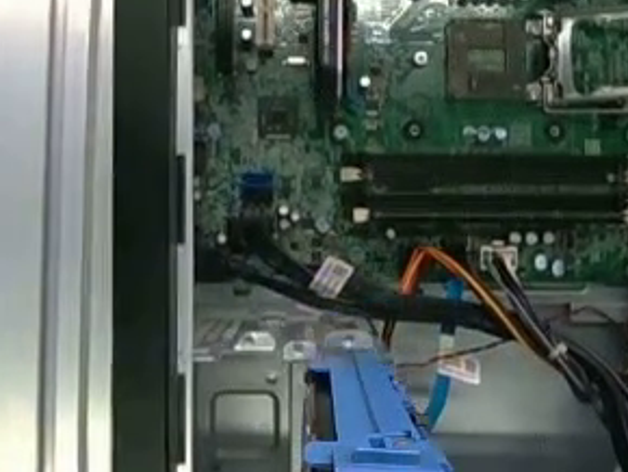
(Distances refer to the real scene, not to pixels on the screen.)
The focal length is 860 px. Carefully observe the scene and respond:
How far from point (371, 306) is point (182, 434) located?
0.120 meters

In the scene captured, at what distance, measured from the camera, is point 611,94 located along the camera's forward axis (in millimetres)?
440

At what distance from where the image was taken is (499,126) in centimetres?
45.2

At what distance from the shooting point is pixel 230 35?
44.6 cm

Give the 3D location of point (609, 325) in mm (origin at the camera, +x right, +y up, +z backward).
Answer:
(160, -49, -463)

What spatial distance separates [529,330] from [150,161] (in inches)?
7.92

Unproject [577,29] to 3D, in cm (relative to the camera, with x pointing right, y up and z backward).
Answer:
(13.9, 11.0, -45.4)

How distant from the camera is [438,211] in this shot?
44.3cm

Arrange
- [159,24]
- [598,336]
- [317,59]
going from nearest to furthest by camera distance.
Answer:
[159,24], [317,59], [598,336]

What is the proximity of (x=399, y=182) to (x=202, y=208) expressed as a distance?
103 mm

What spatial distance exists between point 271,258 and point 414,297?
0.068 m

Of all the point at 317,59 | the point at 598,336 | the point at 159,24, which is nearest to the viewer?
the point at 159,24

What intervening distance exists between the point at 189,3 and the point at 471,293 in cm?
20.0

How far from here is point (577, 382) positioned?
39.5cm

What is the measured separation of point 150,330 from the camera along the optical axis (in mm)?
294

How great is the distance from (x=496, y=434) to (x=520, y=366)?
0.039m

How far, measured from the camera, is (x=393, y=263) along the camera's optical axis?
44.8 cm

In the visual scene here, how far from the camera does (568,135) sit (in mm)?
455

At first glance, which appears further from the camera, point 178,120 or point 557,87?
point 557,87

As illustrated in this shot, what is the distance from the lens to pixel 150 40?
0.293m

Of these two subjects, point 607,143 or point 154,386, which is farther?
point 607,143

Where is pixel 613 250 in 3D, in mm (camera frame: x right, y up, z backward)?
(160, -7, -456)

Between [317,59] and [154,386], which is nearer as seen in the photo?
[154,386]
